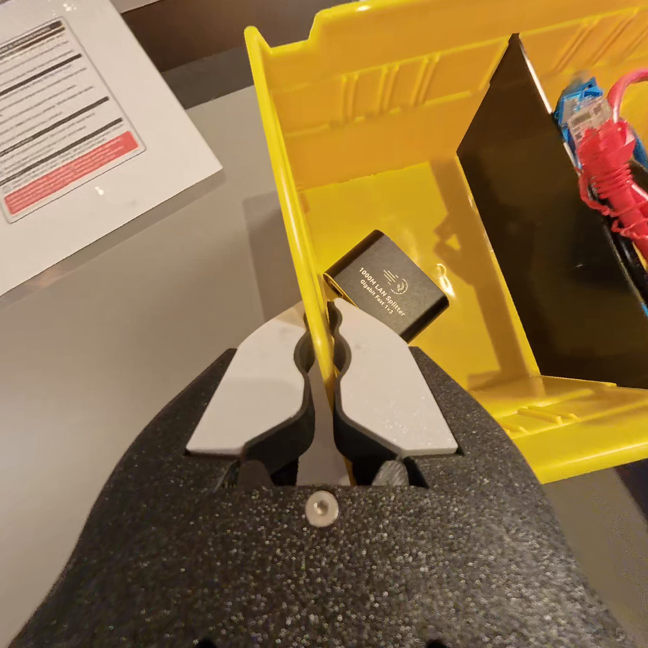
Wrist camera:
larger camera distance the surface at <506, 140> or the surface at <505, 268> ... the surface at <505, 268>
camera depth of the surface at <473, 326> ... 20.1 cm
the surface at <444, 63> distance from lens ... 15.3 cm
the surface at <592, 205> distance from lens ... 12.7 cm
